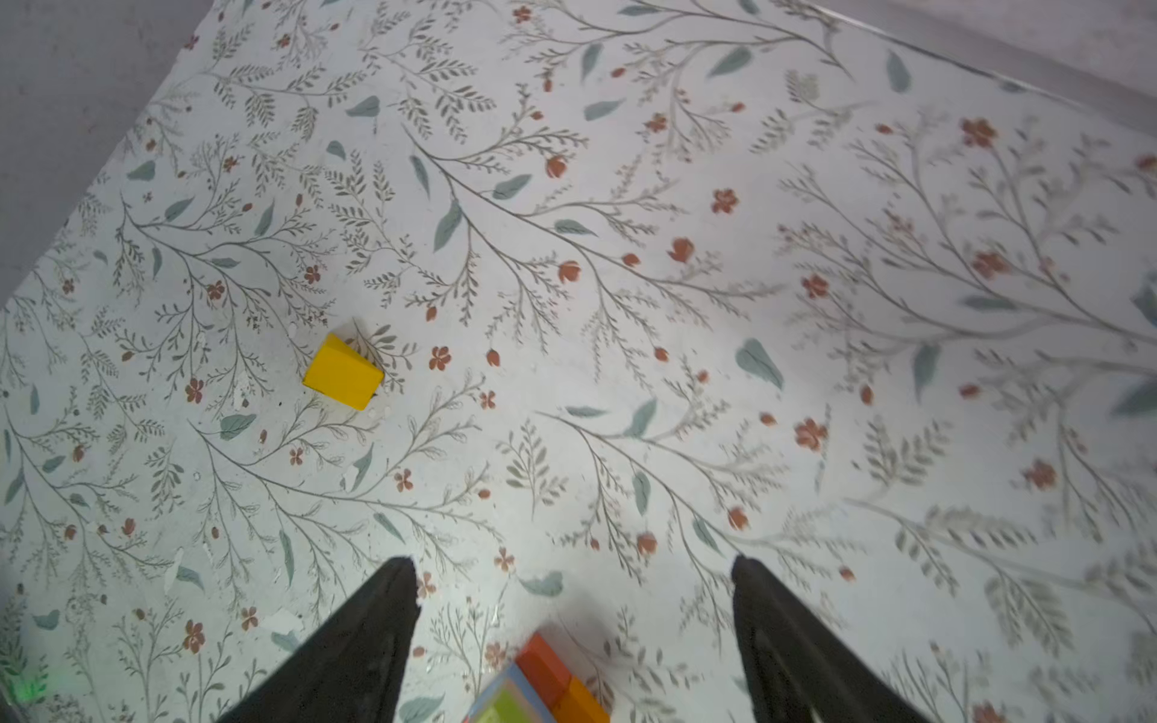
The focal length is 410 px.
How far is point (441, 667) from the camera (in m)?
0.247
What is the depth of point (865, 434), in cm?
22.4
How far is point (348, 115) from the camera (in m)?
0.331
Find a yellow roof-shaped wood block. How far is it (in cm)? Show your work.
Position in the image: (339, 375)
Edge pixels: (331, 397), (357, 353)
Span in the image = sqrt((357 - 331)^2 + (397 - 353)^2) = 51 px
Physical span: about 3.3 cm
Distance from the camera = focal length * physical span / span in the image = 410 * 3.3 / 51 = 26.5 cm
